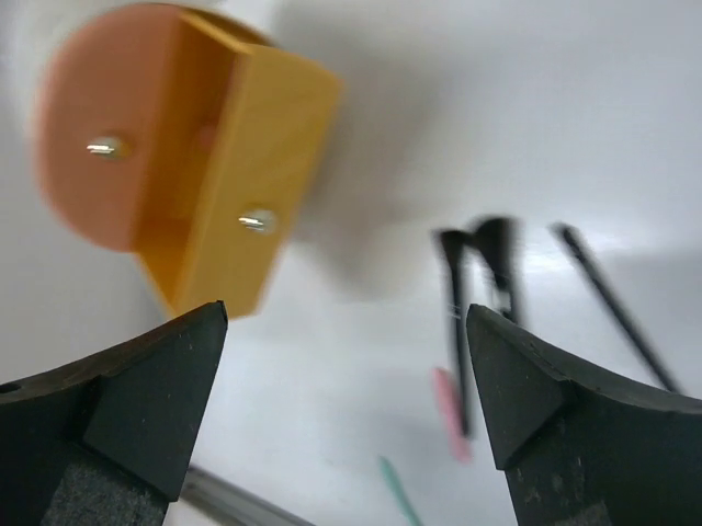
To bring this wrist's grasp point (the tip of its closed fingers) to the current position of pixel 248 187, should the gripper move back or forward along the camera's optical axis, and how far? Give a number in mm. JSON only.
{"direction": "forward", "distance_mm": 151}

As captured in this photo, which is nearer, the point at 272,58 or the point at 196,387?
the point at 196,387

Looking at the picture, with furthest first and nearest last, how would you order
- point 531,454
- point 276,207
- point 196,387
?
1. point 276,207
2. point 196,387
3. point 531,454

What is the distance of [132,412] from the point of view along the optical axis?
91 millimetres

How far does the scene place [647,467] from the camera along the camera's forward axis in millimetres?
57

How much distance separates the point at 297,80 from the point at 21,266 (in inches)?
24.84

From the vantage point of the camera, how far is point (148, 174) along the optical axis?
36.8 centimetres

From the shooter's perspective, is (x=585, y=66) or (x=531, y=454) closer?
(x=531, y=454)

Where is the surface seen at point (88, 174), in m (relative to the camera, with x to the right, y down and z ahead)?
(-0.216, -0.068, 0.338)

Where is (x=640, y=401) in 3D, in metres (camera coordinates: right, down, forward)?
(0.045, 0.023, 0.069)

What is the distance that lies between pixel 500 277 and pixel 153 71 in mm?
308

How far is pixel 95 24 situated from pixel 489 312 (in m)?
0.320

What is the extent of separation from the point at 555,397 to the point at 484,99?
0.308 m

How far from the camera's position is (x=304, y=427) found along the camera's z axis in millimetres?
518

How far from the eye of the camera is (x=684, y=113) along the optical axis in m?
0.254

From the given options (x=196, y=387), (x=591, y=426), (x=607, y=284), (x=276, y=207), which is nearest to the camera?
(x=591, y=426)

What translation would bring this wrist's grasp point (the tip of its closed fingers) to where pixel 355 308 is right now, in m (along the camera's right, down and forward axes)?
(0.001, 0.031, 0.300)

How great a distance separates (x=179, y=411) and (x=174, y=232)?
1.119ft

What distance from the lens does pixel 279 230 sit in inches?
13.54

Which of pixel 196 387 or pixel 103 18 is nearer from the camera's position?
pixel 196 387

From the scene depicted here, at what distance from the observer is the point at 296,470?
533 millimetres

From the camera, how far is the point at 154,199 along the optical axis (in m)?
0.388

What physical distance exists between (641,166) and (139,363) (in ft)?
0.978

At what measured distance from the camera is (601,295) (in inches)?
11.35

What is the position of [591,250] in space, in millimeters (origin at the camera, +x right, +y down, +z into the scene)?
(157, -6, 292)

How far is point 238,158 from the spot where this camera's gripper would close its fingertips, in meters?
0.174

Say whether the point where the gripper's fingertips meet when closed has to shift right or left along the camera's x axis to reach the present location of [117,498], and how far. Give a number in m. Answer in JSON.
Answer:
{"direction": "left", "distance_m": 0.043}
